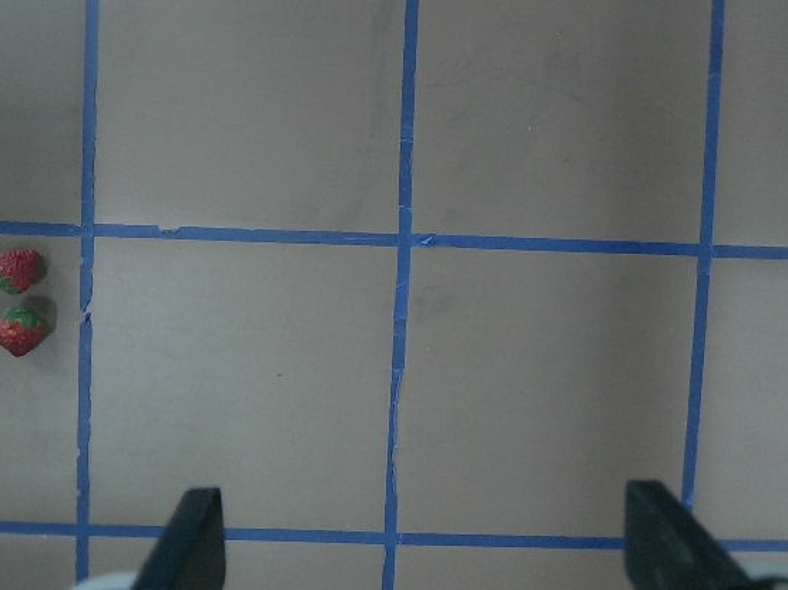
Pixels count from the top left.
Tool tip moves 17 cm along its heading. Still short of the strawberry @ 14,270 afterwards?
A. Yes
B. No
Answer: A
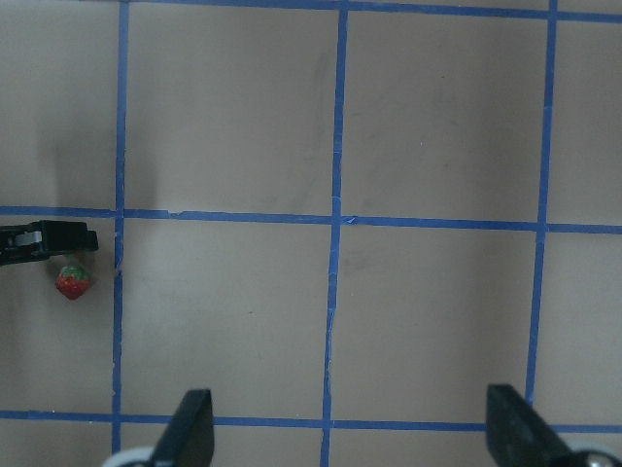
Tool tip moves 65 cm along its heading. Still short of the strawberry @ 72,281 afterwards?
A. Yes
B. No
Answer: B
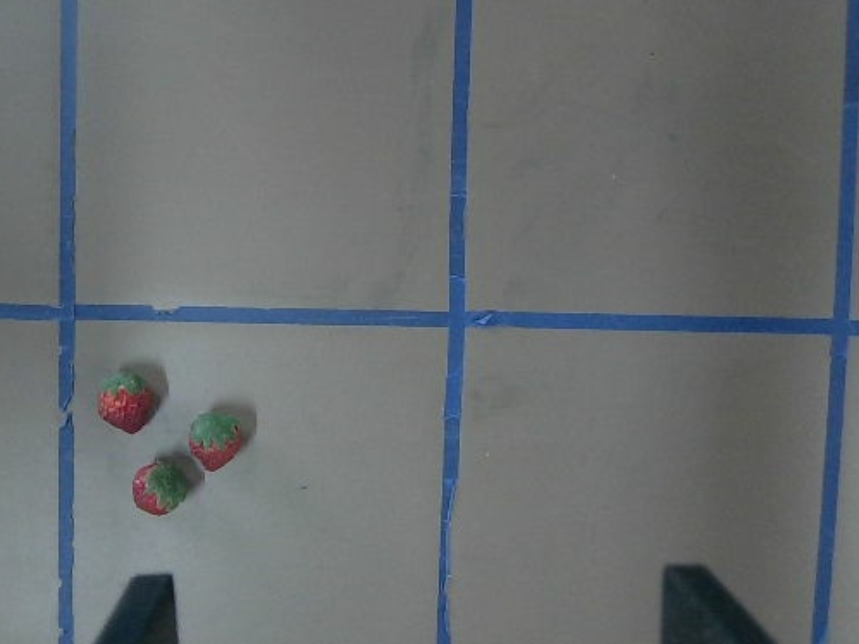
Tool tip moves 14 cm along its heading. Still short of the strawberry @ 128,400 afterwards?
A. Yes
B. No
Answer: A
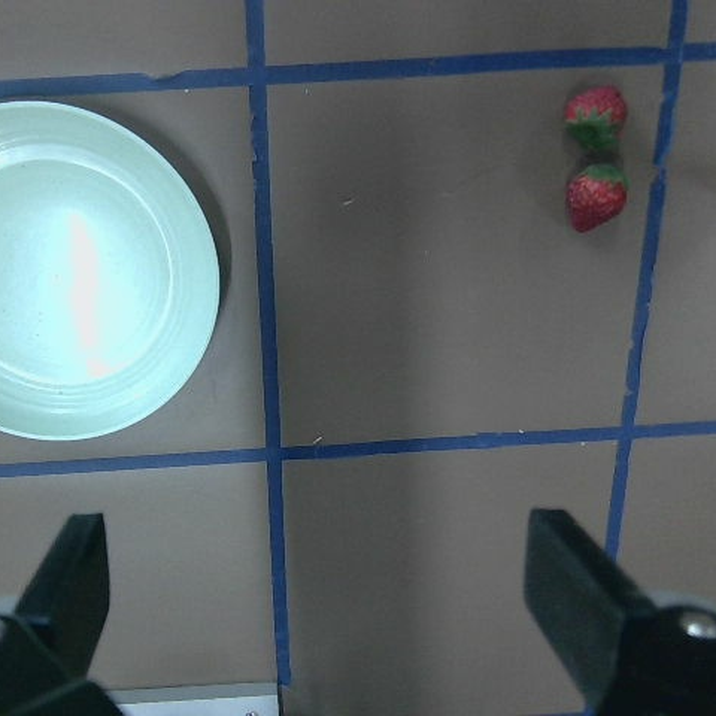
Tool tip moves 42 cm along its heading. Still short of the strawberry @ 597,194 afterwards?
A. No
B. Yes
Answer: A
